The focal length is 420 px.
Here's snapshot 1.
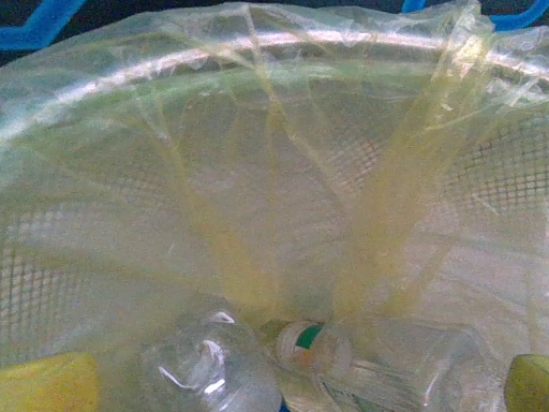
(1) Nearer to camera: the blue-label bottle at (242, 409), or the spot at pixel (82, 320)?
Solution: The spot at pixel (82, 320)
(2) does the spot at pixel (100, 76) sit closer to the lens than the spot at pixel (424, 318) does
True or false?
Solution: True
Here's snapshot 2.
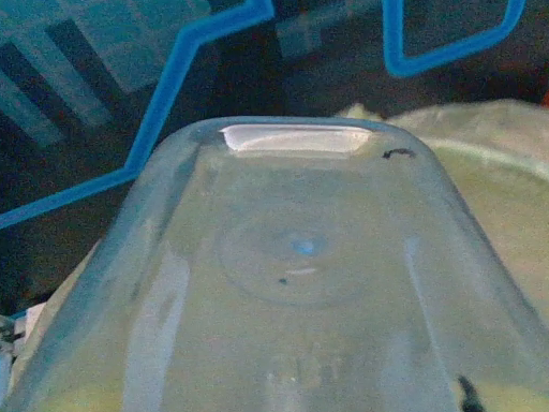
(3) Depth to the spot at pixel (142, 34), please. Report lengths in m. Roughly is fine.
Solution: 0.31 m
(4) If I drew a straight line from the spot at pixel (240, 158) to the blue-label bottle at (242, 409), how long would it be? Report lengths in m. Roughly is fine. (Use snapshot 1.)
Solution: 0.13 m
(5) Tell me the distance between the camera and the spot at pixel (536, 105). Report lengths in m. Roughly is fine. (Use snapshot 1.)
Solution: 0.12 m
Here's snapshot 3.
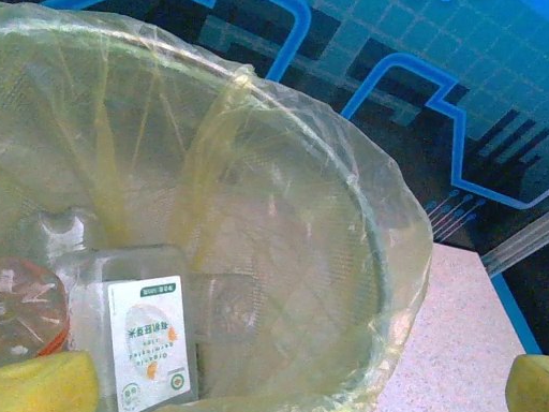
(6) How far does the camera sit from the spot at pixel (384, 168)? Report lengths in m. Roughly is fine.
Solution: 0.27 m
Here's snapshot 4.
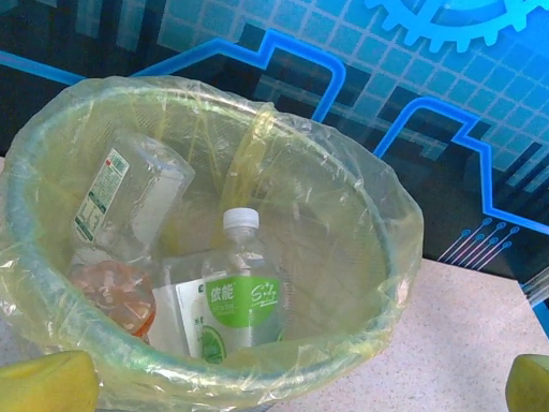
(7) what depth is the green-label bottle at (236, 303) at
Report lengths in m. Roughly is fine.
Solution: 0.33 m
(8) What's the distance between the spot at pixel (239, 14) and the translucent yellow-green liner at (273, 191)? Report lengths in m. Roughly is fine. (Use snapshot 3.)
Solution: 0.22 m
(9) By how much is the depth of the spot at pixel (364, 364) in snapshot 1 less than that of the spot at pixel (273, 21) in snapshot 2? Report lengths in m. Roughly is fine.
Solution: 0.10 m
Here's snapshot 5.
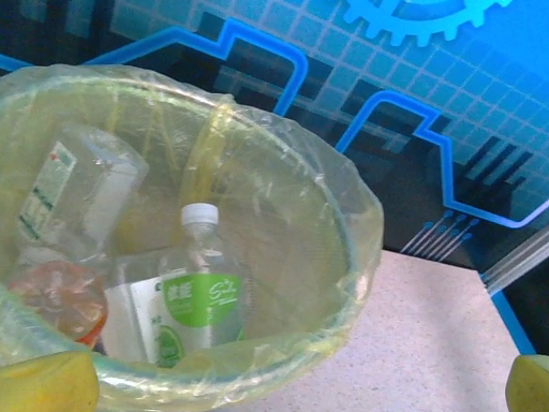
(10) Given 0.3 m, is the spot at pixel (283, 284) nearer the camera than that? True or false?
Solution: False
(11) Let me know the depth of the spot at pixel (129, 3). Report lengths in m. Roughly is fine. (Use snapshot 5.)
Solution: 0.46 m
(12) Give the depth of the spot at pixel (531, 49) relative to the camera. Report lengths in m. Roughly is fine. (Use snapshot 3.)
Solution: 0.51 m
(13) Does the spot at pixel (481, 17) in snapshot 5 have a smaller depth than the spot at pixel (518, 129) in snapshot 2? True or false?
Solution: False
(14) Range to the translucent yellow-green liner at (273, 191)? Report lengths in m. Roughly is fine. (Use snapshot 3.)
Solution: 0.32 m
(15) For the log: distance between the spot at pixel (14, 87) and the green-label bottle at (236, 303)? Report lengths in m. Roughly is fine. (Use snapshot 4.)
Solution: 0.42 m
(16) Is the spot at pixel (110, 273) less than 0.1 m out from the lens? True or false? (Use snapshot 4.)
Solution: False
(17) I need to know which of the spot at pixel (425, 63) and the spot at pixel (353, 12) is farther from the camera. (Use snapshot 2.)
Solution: The spot at pixel (425, 63)
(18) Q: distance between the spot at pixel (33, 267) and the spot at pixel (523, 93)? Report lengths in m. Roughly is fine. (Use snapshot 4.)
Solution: 0.63 m
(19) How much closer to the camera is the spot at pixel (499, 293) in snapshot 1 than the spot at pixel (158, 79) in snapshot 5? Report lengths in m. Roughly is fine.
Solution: 0.17 m
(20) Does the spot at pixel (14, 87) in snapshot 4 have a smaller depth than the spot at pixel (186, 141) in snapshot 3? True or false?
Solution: False
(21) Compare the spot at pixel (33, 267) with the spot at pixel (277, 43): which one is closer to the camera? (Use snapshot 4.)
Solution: The spot at pixel (33, 267)
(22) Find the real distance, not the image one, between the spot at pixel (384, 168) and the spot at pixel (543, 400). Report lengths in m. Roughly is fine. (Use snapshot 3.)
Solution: 0.21 m
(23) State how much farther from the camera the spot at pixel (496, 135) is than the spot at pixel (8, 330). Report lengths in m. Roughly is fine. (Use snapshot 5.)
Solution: 0.48 m
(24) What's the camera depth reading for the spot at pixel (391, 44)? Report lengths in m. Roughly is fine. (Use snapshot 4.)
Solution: 0.52 m
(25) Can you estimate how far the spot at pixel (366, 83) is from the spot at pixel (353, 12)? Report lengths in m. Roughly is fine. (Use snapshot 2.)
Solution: 0.08 m
